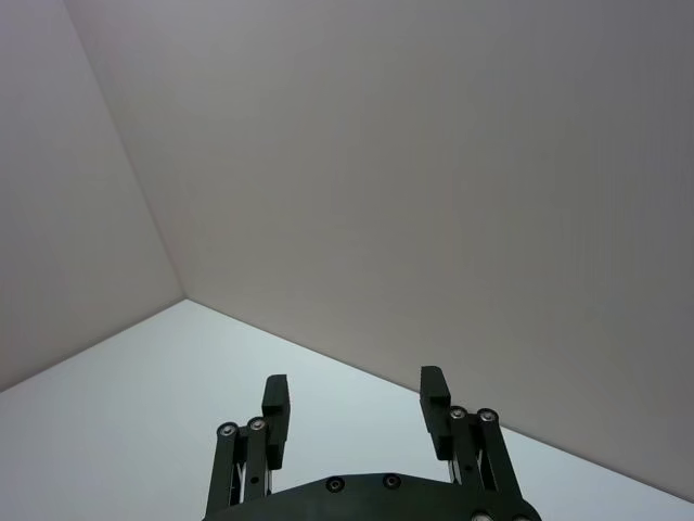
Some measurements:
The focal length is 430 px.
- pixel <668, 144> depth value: 24 cm
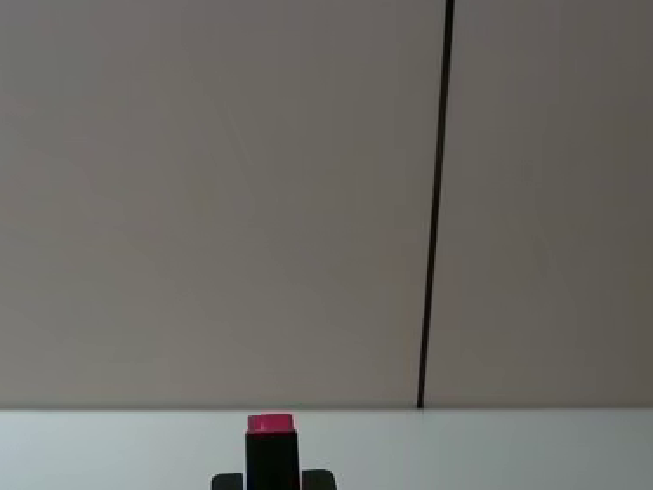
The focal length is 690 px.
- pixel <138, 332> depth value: 44 cm
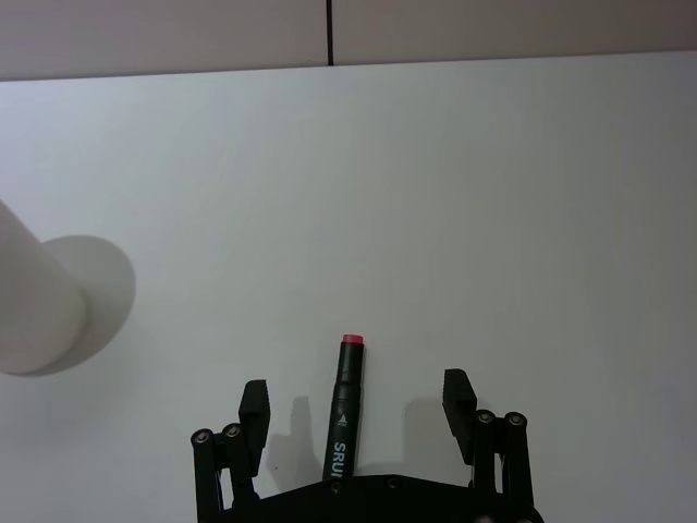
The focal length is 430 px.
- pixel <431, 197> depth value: 31 cm
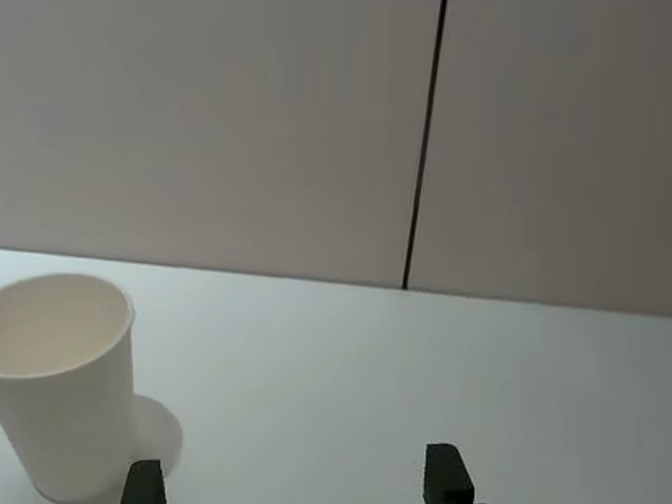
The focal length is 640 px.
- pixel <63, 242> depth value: 56 cm
